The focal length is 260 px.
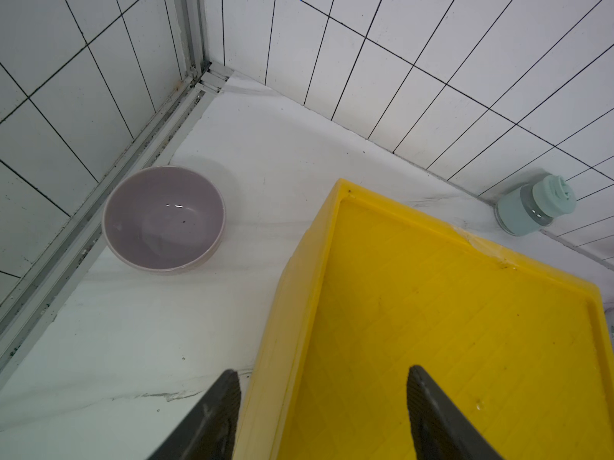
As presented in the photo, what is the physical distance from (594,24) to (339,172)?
33.3cm

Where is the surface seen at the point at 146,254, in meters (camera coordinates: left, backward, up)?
(0.175, -0.290, -0.025)

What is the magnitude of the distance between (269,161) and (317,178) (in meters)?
0.08

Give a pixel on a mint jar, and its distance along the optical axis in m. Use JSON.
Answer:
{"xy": [534, 203], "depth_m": 0.429}

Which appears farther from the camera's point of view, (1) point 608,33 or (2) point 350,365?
(1) point 608,33

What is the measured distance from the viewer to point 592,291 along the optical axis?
0.17 metres

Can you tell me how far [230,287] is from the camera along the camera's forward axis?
324 millimetres

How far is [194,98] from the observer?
41.9 centimetres

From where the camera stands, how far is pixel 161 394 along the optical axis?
0.27 metres

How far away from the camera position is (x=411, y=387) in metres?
0.09

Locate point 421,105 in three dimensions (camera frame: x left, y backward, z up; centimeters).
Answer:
(-18.8, -41.5, 19.0)

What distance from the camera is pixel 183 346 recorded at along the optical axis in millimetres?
291

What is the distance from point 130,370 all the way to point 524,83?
1.920ft

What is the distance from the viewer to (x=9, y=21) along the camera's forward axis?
223 millimetres

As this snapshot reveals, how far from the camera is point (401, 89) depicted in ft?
1.33

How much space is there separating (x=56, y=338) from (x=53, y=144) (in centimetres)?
19.2

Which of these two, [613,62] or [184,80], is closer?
[613,62]

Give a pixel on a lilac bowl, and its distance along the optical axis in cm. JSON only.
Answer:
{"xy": [164, 217], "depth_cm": 32.3}

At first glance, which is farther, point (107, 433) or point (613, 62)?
point (613, 62)
